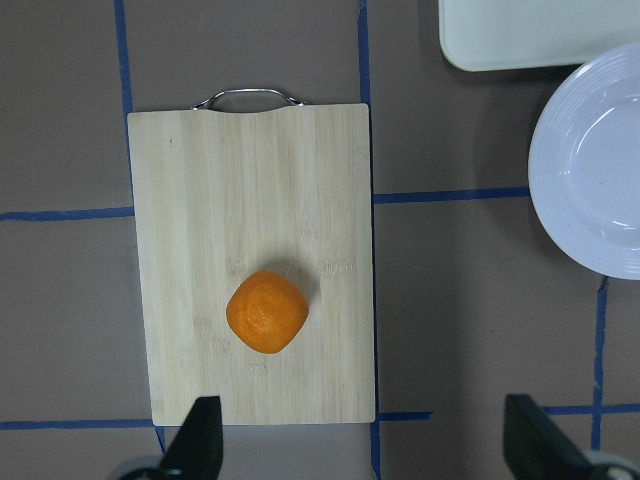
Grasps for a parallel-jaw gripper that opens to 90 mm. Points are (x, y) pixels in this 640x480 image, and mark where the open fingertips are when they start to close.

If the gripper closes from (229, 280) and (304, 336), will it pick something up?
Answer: Yes

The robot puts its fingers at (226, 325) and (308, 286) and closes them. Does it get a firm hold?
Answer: Yes

